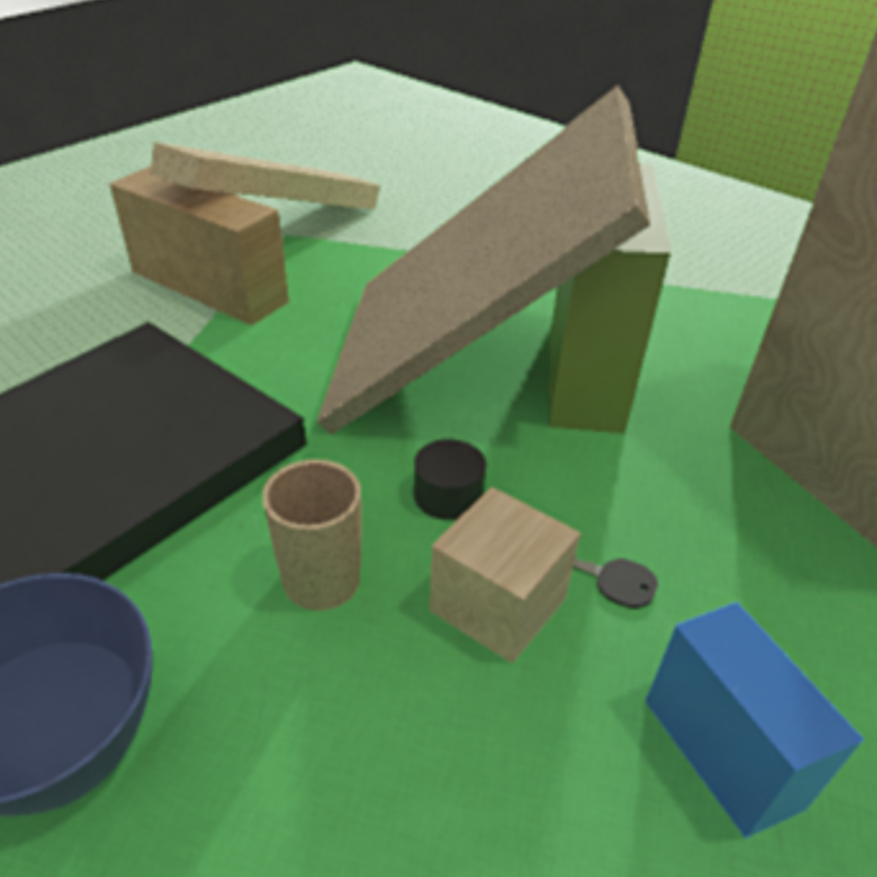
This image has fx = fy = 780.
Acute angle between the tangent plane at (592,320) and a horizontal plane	90°
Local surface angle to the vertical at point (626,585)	90°
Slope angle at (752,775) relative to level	90°
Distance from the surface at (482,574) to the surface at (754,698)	0.108 metres
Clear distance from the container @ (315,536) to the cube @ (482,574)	0.034 metres
